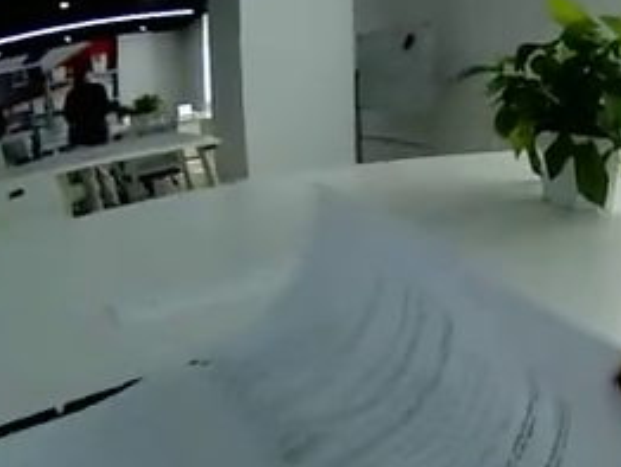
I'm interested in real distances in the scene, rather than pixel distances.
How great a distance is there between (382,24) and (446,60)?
2.490ft

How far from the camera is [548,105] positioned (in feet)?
2.370

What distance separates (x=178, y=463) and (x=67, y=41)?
7154mm

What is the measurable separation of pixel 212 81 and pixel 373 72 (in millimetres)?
1208

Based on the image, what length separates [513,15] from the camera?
263.6 centimetres

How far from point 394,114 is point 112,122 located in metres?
2.691

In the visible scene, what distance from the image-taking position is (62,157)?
2643 mm

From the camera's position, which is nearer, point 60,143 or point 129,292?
point 129,292

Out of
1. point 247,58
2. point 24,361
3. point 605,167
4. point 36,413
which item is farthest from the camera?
point 247,58

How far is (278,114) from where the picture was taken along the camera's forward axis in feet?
9.578

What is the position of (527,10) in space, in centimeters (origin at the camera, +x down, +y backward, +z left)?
(-136.7, -254.5, -119.6)

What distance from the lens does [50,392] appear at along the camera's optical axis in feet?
1.147

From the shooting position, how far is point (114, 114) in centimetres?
457.3

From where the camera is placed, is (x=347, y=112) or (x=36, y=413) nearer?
(x=36, y=413)

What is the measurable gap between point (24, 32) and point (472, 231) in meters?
6.937

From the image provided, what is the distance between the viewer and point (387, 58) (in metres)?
3.463

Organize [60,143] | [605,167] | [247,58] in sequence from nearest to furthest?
[605,167]
[247,58]
[60,143]

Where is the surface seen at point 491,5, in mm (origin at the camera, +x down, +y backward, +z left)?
(-1471, -2764, -1056)

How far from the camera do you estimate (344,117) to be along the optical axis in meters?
3.146

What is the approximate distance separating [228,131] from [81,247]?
2.392 meters

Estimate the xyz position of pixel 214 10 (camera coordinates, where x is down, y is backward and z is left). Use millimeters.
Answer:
(-1443, -2970, 656)

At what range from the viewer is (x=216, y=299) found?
0.496 metres

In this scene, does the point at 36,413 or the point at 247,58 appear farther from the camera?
the point at 247,58
